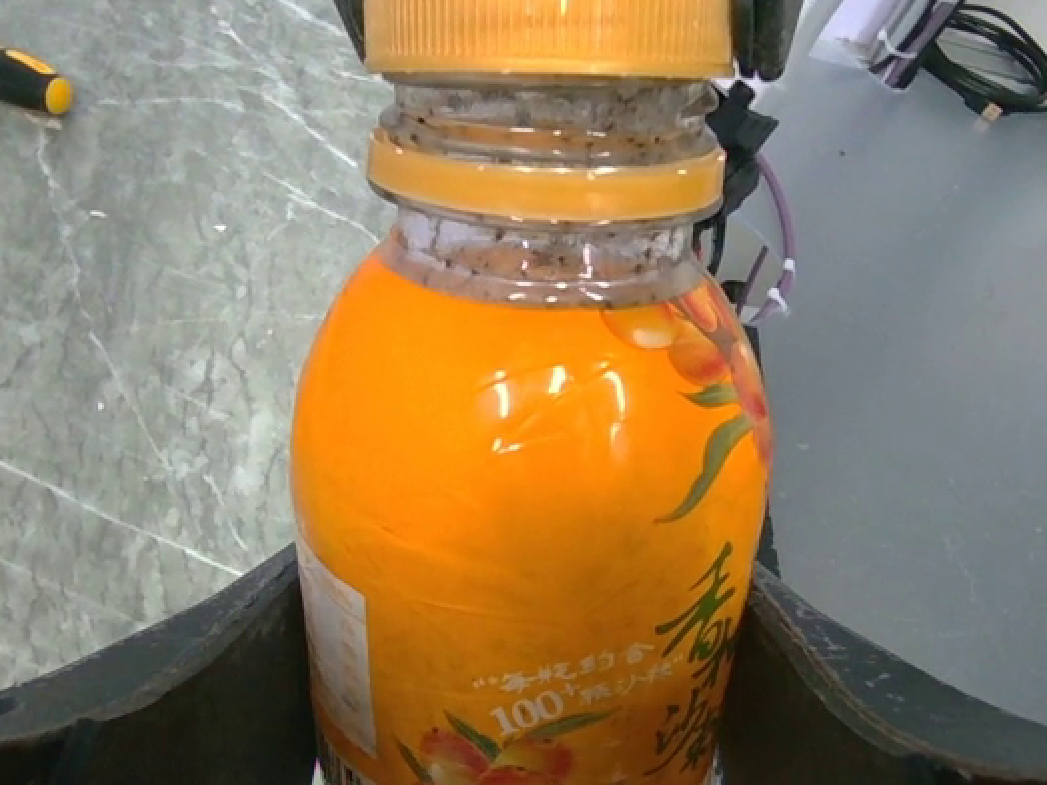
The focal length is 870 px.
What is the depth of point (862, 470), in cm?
54.4
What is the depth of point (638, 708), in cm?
10.5
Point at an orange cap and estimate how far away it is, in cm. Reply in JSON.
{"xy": [510, 22], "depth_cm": 7.8}
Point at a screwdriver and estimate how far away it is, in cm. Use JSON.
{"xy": [8, 72], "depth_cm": 49.5}
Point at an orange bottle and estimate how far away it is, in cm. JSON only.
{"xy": [532, 440], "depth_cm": 9.1}
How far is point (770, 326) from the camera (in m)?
0.581
